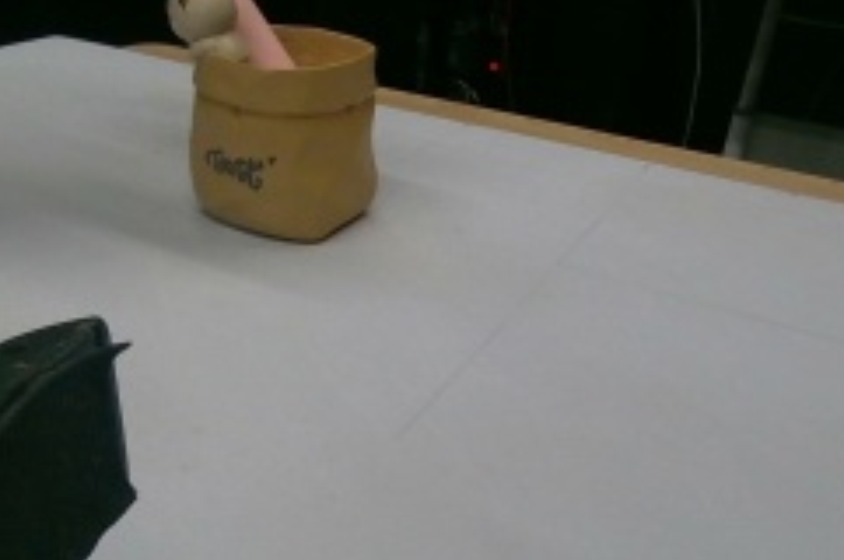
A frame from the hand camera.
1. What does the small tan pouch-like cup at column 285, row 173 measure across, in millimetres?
Looks like 78 mm.
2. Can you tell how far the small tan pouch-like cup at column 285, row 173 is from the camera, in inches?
Close to 12.4 in.
